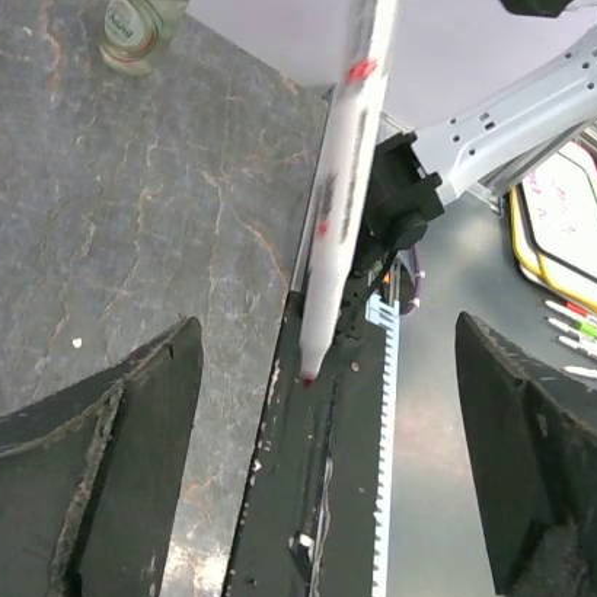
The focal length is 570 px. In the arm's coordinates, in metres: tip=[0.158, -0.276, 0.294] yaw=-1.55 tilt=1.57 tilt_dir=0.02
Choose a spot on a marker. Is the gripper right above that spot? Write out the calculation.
Marker: pixel (350, 137)
Going straight down, the gripper lands at: (85, 557)
Error right in the image ≈ -0.019 m, after correcting for the viewing angle (in raw pixels, the point is right of the landing spot)
Error up in the image ≈ 0.020 m
Image right, in the arm's axes = (cos(yaw), sin(yaw)) = (cos(-1.55), sin(-1.55)) = (0.021, -1.000)
Image up, in the arm's axes = (-sin(yaw), cos(yaw)) = (1.000, 0.021)
Move = error right · image right + error up · image up = -0.019 · (0.021, -1.000) + 0.020 · (1.000, 0.021) = (0.020, 0.019) m
Goal = tip + move = (0.158, -0.276) + (0.020, 0.019) = (0.178, -0.257) m
Length of the move = √(0.020² + 0.019²) = 0.028 m
Lined up (within 0.02 m)? 0.028 ≥ 0.02, so no
